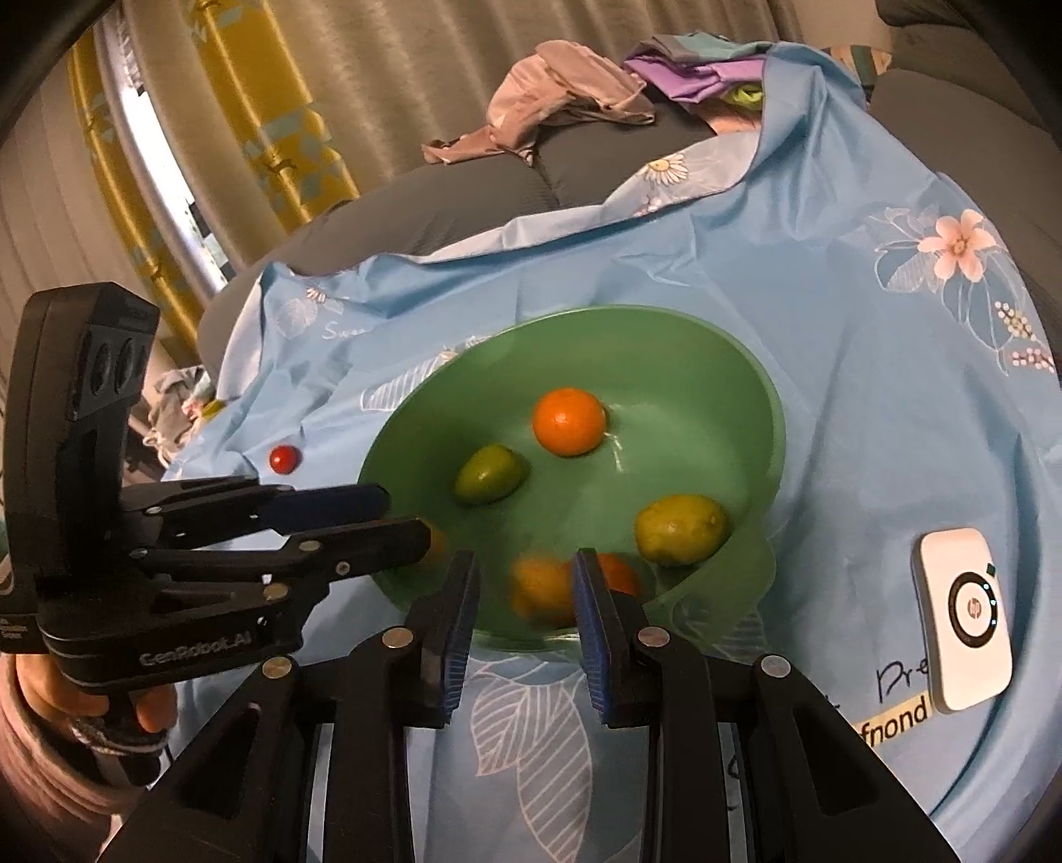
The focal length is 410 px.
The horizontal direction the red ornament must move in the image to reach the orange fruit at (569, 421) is right.
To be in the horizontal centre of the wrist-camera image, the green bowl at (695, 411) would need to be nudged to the left.
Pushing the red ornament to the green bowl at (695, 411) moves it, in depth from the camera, closer
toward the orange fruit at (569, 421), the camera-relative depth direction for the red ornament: closer
